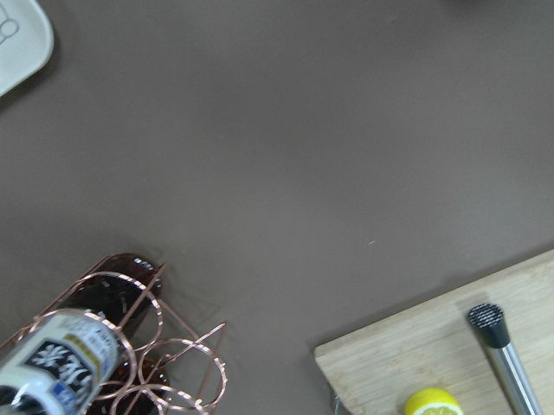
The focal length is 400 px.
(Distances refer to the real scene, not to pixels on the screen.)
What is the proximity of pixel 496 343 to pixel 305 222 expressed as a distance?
0.729 ft

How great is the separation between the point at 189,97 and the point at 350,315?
27.8cm

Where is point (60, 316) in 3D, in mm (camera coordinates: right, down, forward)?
(-160, 81, 293)

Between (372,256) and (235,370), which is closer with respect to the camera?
(372,256)

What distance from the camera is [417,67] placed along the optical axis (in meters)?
0.347

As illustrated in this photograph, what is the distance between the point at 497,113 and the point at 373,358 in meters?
0.277

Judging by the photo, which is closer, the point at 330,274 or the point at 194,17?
the point at 194,17

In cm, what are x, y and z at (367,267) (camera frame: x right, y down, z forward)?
(9.2, 6.4, 41.4)

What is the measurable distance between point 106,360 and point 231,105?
0.759 ft

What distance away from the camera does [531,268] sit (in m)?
0.394

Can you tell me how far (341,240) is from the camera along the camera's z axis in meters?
0.405

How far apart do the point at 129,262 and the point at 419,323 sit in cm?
30.4

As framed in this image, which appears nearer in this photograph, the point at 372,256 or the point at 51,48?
the point at 51,48

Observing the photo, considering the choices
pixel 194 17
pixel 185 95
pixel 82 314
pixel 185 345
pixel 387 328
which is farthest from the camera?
pixel 185 345

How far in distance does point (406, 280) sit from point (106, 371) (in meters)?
0.291

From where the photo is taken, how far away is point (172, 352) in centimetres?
45.6

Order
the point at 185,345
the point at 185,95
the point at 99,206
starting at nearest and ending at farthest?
the point at 185,95 < the point at 99,206 < the point at 185,345

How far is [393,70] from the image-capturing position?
0.349 metres

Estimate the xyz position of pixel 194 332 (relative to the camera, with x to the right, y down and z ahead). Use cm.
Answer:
(-9.3, 14.1, 44.5)

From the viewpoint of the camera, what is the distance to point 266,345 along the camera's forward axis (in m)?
0.450

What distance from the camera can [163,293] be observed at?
0.429m

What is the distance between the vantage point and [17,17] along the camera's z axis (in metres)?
0.336

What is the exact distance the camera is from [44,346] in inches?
10.59
